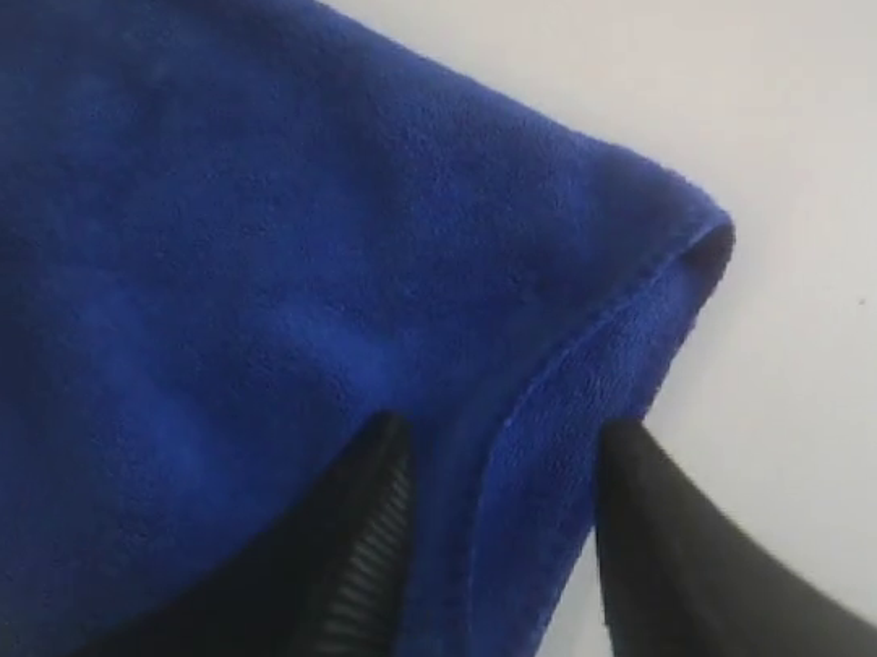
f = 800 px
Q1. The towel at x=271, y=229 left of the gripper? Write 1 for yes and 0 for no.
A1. 1

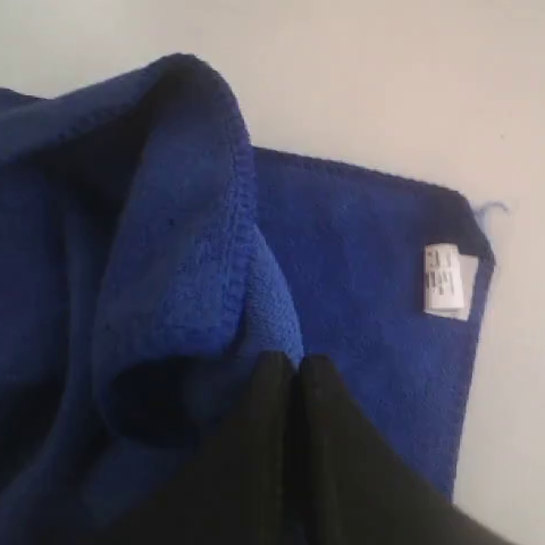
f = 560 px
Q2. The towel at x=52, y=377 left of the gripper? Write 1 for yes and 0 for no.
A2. 1

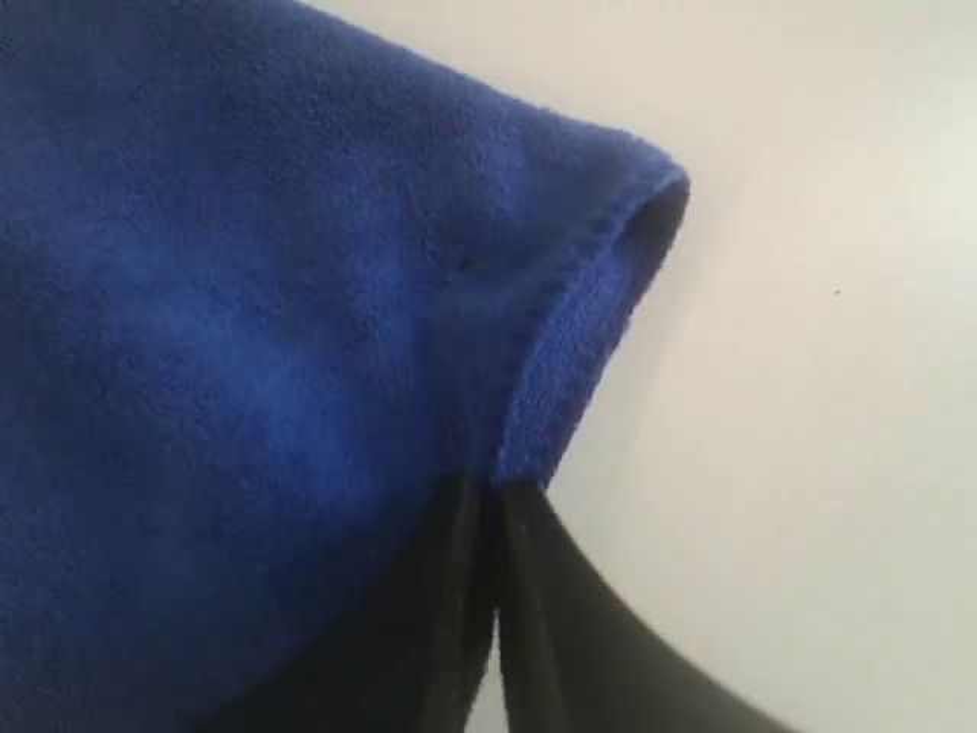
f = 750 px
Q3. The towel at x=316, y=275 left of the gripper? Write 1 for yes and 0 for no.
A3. 1

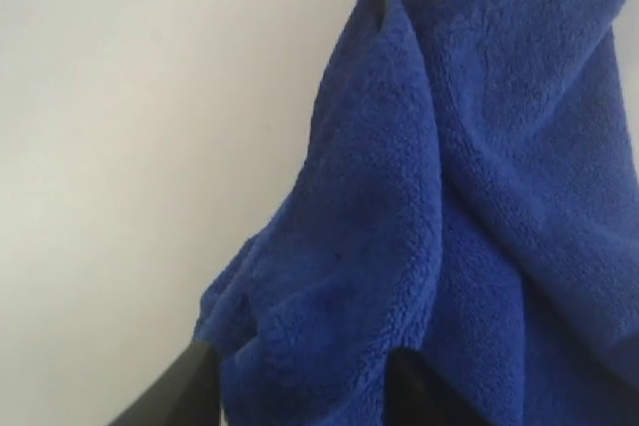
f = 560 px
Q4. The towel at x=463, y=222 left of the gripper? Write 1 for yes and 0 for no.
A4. 0

